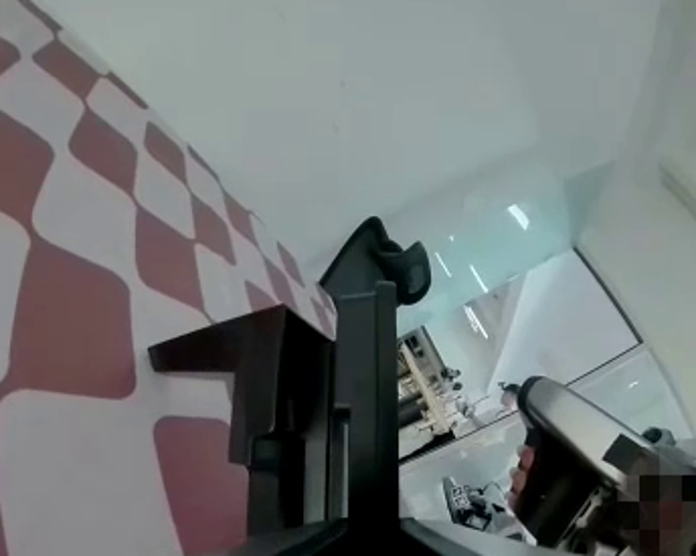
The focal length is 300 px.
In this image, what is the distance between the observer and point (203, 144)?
90.1 centimetres

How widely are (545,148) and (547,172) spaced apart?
0.160m

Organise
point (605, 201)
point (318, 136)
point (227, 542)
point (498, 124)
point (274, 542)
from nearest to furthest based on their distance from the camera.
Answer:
point (274, 542), point (227, 542), point (318, 136), point (498, 124), point (605, 201)

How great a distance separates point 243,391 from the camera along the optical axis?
0.111 m

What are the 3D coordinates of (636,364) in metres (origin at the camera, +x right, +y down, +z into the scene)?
(1.864, 0.427, 1.450)

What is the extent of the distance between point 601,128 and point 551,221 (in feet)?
1.992

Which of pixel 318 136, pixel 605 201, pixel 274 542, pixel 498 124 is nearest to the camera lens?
pixel 274 542

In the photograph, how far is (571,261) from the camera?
1.984 meters

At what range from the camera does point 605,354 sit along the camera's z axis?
161.3 cm

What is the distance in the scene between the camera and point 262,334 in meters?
0.120

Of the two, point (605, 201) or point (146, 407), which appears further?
point (605, 201)

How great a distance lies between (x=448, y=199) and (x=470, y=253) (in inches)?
18.51

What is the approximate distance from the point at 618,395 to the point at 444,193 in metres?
1.654

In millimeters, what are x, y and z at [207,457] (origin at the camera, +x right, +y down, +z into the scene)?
(-83, 97, 146)

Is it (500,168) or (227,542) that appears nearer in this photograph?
(227,542)

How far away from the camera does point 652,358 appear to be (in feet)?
4.655

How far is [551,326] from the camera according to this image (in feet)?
6.489

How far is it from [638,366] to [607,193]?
44.43 inches

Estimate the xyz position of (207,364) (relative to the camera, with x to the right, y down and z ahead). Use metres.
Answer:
(-0.065, 0.037, 0.131)

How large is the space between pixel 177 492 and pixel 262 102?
99.3cm

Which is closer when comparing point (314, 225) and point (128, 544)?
point (128, 544)

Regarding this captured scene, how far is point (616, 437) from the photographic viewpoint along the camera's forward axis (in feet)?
0.381

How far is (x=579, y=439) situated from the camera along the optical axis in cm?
12.5
